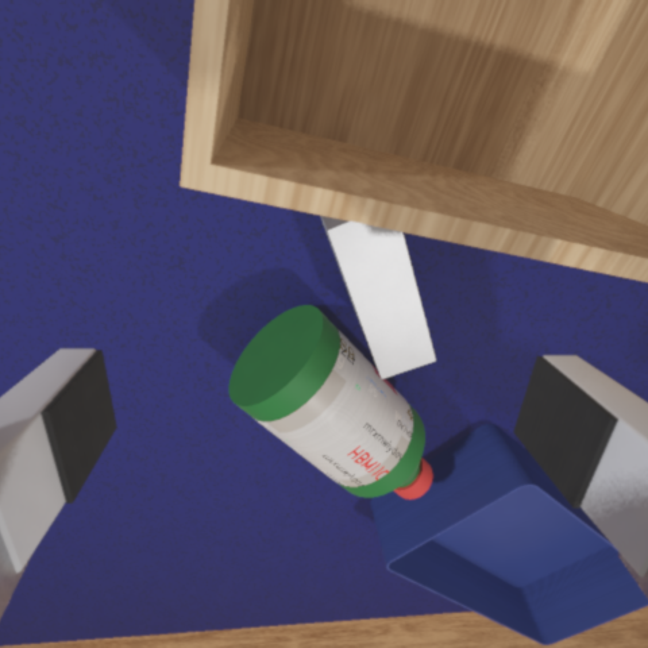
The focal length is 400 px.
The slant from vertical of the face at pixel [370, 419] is 51°.
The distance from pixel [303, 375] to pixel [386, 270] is 6 cm.
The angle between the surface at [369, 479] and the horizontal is 7°.
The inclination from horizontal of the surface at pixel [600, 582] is 90°.
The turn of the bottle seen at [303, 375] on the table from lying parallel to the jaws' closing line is 48°.
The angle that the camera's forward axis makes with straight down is 33°.
